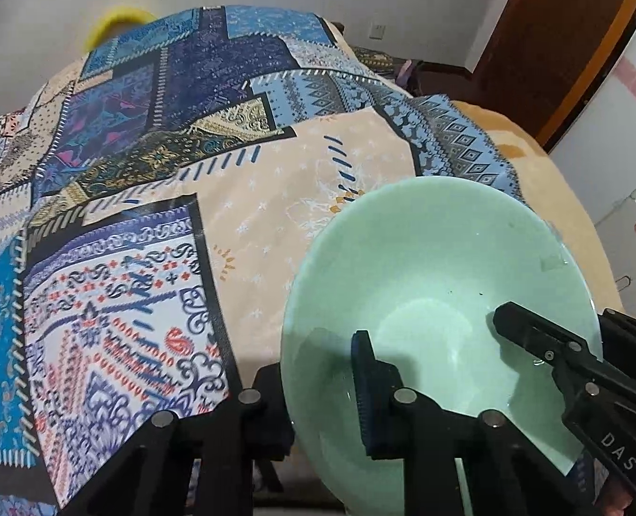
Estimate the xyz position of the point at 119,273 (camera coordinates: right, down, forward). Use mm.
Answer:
(-119, 8, 144)

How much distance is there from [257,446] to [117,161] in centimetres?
28.8

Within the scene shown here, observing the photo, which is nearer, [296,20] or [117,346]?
[117,346]

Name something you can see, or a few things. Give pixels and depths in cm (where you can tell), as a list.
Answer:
- wooden door (561, 43)
- patterned cloth (139, 199): 16.2 cm
- pale green bowl (428, 265): 13.8 cm

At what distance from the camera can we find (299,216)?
7.05 inches

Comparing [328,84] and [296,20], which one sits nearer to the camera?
[328,84]

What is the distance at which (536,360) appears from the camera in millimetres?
116

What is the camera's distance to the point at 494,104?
1.514 meters

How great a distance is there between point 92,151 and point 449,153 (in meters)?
0.417

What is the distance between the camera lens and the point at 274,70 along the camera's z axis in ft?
1.029

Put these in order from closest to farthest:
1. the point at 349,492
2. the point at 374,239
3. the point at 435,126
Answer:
1. the point at 349,492
2. the point at 374,239
3. the point at 435,126

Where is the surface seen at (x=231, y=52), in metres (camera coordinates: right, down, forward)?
(-0.131, -0.306, 0.339)

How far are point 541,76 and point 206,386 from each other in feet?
6.631

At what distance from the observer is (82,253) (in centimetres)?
14.1

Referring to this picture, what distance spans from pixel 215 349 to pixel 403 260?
0.105 metres

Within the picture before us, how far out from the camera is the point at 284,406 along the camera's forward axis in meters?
0.078

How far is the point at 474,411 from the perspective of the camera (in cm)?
11.9

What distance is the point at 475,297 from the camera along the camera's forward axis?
0.457ft
